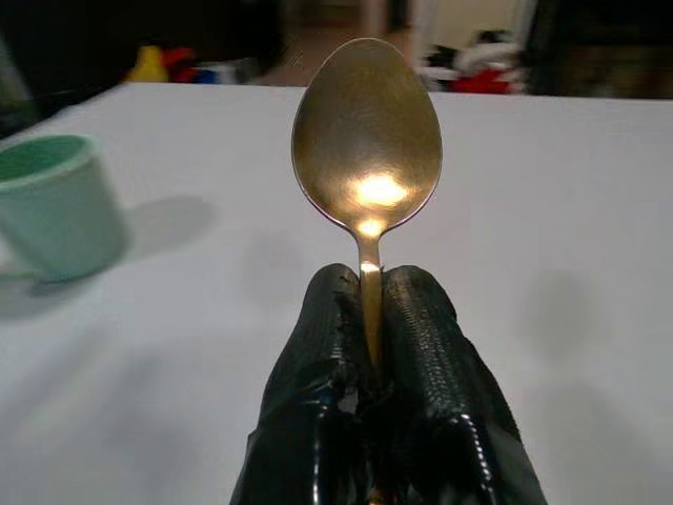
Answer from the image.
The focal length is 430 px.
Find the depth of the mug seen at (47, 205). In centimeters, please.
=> ~25.9 cm
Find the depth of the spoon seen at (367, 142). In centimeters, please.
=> ~12.1 cm
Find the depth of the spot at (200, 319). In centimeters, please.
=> ~26.0 cm
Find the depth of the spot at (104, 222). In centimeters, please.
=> ~29.2 cm
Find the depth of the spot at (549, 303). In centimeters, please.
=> ~25.3 cm
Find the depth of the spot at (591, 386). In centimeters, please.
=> ~20.8 cm
